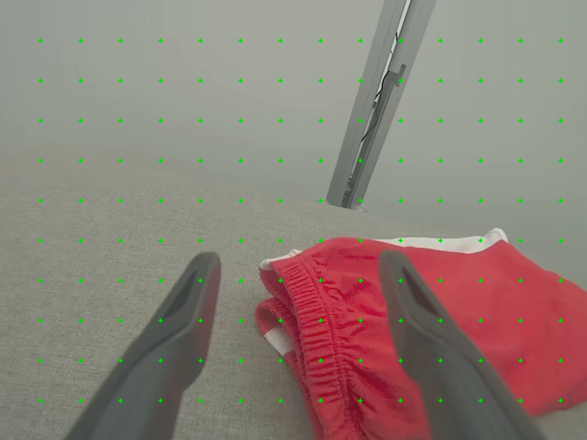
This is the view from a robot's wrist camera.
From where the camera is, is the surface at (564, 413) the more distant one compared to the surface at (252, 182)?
nope
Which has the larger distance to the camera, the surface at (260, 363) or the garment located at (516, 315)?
garment located at (516, 315)
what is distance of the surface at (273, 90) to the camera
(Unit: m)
0.637
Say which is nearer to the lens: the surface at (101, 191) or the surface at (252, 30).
surface at (101, 191)
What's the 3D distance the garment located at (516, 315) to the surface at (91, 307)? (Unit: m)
0.272
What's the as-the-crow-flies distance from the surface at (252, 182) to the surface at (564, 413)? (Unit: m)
0.573
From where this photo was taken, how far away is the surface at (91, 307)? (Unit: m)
0.235
